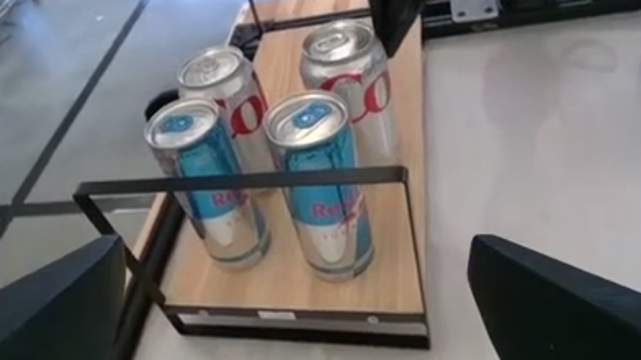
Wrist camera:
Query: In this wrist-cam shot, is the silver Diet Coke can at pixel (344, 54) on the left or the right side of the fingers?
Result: To center on the silver Diet Coke can at pixel (344, 54), the arm must translate right.
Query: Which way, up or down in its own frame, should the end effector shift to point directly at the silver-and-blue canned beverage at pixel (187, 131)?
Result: To aim directly at the silver-and-blue canned beverage at pixel (187, 131), the end effector must shift, in its own frame, down.
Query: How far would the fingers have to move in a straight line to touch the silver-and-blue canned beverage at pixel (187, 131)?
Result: Distance from the claw tips to the silver-and-blue canned beverage at pixel (187, 131) is estimated at 247mm.
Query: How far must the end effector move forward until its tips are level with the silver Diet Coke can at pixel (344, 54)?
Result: The fingertips would draw even with the silver Diet Coke can at pixel (344, 54) after a forward move of 287mm.
